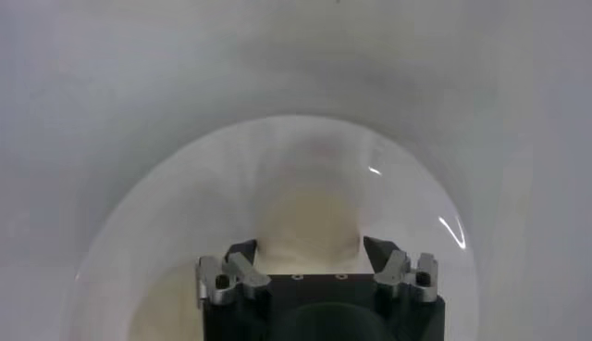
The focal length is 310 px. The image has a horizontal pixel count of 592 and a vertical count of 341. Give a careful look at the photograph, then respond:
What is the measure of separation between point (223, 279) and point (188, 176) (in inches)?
3.26

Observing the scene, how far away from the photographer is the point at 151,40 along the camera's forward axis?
21.6 centimetres

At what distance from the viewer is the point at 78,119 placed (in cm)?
20.7

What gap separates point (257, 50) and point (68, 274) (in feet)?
0.69

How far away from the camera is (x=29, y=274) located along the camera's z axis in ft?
0.67

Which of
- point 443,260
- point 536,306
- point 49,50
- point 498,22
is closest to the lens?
point 49,50

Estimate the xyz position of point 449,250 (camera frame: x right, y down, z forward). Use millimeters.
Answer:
(128, 63, 256)

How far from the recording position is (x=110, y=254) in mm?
198

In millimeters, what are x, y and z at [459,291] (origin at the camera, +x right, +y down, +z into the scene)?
(139, 99, 261)

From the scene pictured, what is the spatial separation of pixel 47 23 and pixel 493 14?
0.36 m

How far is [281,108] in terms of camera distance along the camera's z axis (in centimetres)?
24.1

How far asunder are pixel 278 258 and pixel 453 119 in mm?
200

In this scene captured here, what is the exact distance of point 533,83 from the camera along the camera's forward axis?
0.976ft

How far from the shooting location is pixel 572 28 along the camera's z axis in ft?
1.00

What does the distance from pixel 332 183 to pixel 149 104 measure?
0.15m

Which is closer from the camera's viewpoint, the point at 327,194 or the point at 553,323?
the point at 327,194

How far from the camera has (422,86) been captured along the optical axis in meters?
0.27

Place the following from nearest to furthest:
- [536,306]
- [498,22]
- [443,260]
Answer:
[443,260] < [498,22] < [536,306]

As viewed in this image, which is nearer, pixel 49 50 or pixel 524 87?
pixel 49 50

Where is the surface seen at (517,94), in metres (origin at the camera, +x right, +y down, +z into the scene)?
(0.214, -0.079, 0.294)

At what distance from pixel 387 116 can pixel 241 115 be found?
0.404 feet

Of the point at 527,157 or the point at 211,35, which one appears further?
the point at 527,157

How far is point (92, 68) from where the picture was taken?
208mm
